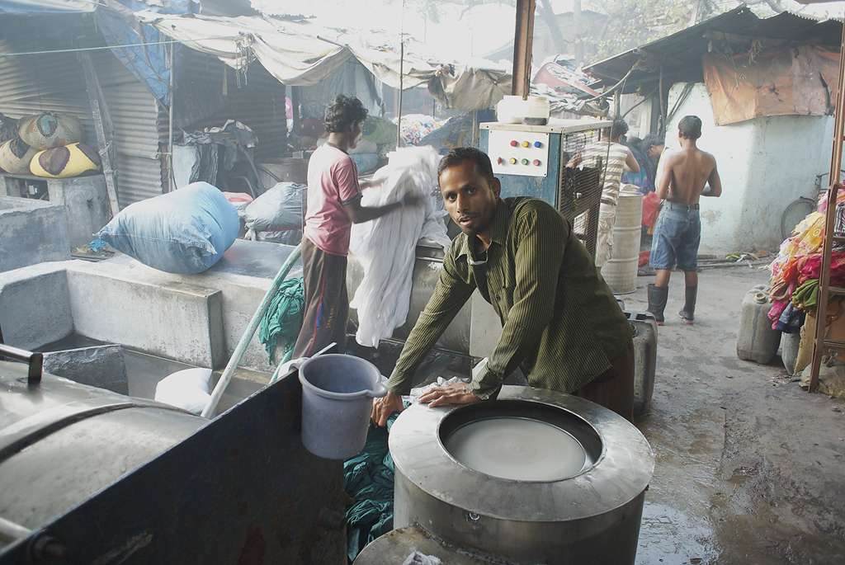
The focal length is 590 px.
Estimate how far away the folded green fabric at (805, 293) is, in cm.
424.2
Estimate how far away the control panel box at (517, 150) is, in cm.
359.0
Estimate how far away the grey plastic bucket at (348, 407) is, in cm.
162.9
